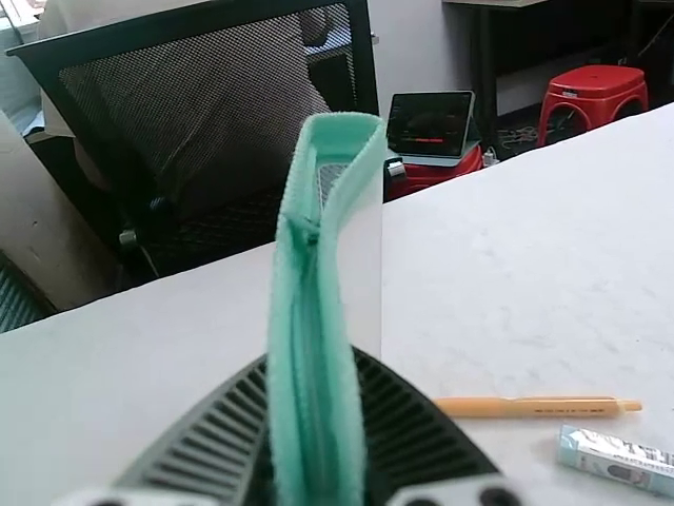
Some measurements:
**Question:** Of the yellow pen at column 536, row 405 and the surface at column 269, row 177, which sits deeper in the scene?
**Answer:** The surface at column 269, row 177, it's more distant.

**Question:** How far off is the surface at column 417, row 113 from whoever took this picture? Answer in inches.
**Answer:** Looks like 49.5 in.

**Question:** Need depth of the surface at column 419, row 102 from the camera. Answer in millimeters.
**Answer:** It's roughly 1244 mm from the lens.

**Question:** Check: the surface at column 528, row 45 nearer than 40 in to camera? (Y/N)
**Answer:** N

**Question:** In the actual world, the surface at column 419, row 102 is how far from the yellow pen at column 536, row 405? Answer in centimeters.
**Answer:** That's roughly 108.6 cm.

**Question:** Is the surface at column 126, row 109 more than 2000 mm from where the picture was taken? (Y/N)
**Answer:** N

